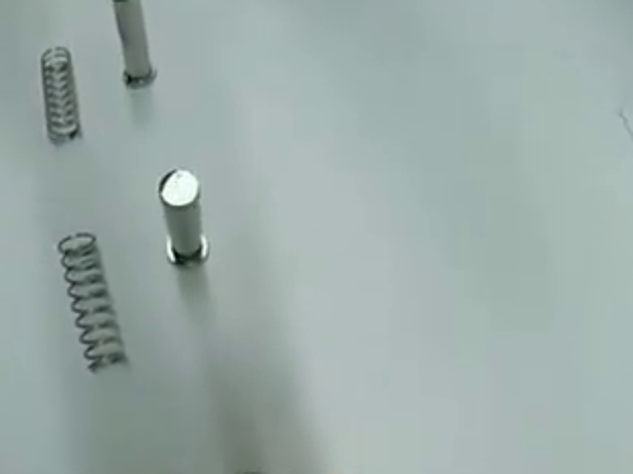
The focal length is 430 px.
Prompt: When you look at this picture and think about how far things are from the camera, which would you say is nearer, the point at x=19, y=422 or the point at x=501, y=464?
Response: The point at x=19, y=422

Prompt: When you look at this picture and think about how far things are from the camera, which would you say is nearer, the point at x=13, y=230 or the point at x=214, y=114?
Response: The point at x=13, y=230

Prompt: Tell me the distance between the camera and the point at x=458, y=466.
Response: 16.4 centimeters

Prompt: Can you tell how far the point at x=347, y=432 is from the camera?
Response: 15.7 centimeters

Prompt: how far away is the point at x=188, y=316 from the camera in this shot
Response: 15.7 centimeters

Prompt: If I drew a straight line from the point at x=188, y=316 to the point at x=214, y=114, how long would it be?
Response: 9.3 centimeters

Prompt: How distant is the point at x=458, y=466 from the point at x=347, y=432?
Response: 5.7 centimeters

